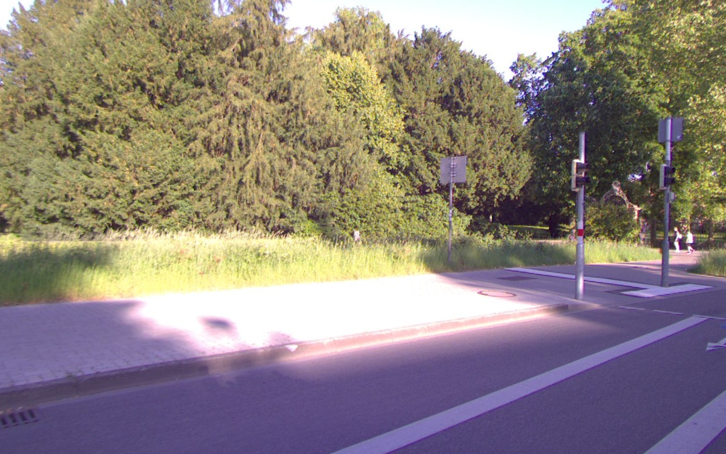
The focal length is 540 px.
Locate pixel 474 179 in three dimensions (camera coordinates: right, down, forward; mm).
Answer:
(7237, -3018, 35320)

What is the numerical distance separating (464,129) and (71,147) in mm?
24885

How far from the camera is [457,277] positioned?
14175 mm

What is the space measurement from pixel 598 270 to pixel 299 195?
16.7 meters

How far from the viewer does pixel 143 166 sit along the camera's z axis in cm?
2604

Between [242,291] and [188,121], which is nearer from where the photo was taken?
[242,291]

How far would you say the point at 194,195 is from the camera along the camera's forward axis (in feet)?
96.8

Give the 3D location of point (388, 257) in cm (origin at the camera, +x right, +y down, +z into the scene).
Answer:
(70, 82, 1499)

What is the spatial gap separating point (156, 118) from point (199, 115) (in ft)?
7.51

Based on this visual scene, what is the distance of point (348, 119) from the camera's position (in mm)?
31738

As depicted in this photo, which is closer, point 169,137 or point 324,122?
point 169,137

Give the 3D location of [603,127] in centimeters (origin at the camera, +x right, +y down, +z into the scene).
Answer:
(2075, -827, 4715)

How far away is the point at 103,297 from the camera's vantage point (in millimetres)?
9389

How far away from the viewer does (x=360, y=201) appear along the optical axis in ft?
99.9

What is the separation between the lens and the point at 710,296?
487 inches

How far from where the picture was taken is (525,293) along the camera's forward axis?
10.9 metres

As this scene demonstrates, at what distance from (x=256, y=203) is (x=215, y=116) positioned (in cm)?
644

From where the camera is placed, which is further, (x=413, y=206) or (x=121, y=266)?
(x=413, y=206)

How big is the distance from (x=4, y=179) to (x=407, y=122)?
2750 centimetres

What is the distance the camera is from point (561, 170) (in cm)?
4972

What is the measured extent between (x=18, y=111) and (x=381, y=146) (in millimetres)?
23412

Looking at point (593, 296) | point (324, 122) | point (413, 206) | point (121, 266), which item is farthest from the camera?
point (413, 206)

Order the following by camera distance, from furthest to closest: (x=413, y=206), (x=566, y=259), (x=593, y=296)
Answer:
(x=413, y=206) > (x=566, y=259) > (x=593, y=296)
